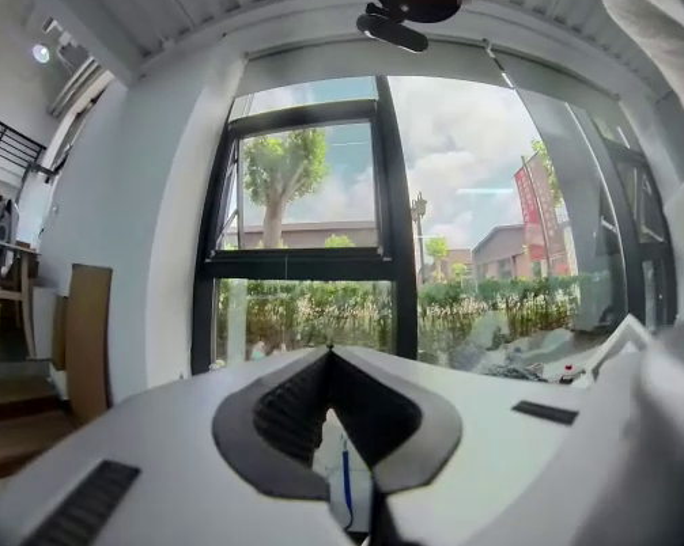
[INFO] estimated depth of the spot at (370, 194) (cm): 85.7
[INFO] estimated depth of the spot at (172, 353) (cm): 66.6
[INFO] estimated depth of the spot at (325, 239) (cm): 86.6
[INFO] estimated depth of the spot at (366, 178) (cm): 86.3
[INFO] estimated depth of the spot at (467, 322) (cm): 79.2
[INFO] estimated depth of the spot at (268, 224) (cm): 90.5
